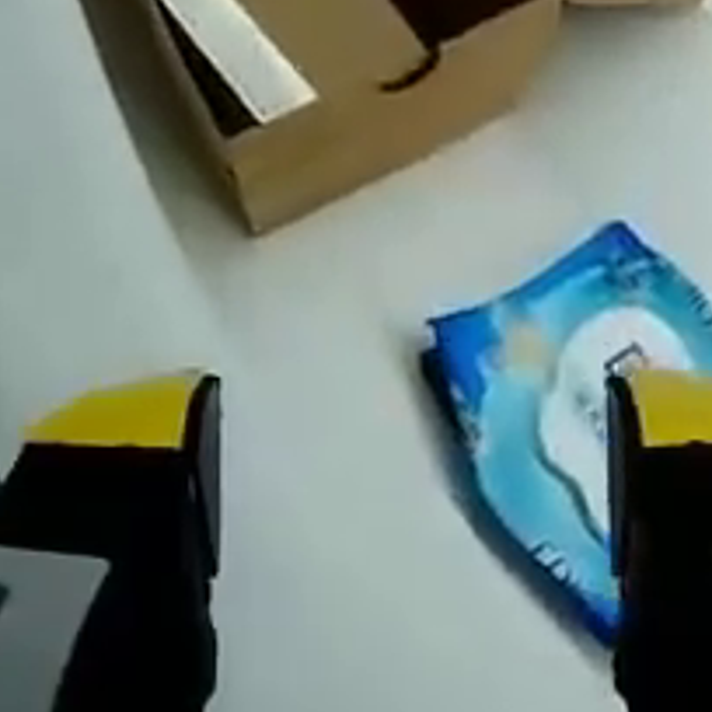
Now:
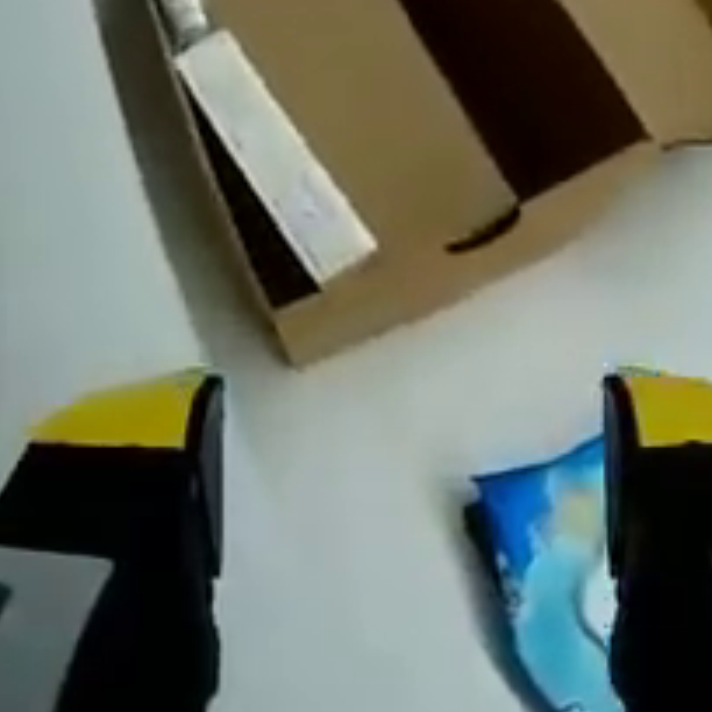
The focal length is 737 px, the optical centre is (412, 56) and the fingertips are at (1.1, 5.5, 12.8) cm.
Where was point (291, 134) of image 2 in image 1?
[240, 16]
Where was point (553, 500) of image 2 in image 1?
[501, 332]
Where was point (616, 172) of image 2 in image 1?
[532, 44]
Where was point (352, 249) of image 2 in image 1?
[293, 98]
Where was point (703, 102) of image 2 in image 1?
out of view
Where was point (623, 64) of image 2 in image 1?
out of view
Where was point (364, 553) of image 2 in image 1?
[329, 402]
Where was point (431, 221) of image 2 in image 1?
[361, 73]
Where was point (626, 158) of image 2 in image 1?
[534, 15]
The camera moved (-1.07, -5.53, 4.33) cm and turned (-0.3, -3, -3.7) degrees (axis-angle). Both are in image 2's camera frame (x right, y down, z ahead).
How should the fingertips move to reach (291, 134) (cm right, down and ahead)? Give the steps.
Same point in image 1: (240, 16)
Lens distortion: small
Without the rotation = (240, 16) rotated by (0.3, 3, 3.7) degrees = (283, 3)
Shift in y = 3 - 134 = -131 px
Pixels from centre = 3 - 56 = -53 px
Depth = (focal length * move down - pixels from centre * move ahead) / shift = (737 * (-5.53) - (-53) * 4.33) / (-131) = (-4075.61 - (-229.49)) / (-131) = -3846.12 / (-131) = 29.4 cm
Right of the camera = (x - centre x) * depth / focal length = (291 - 412) * 29.4 / 737 = -4.8 cm
Down from the camera = (y - centre y) * depth / focal length = (134 - 56) * 29.4 / 737 = 3.1 cm
From the fingertips = (right, down, depth) - fingertips = (-4.8, 3.1, 29.4) - (1.1, 5.5, 12.8) = (-5.9, -2.4, 16.6) cm
Between the fingers? no
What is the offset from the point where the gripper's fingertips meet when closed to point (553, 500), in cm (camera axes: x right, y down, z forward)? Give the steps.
Same point in image 1: (501, 332)
Lens distortion: too large to triangulate
Depth: about 23.7 cm
Right of the camera: about 5.3 cm
Down from the camera: about 16.7 cm
From the fingertips = (right, down, depth) - fingertips = (5.3, 16.7, 23.7) - (1.1, 5.5, 12.8) = (4.2, 11.2, 10.9) cm
Between the fingers? no
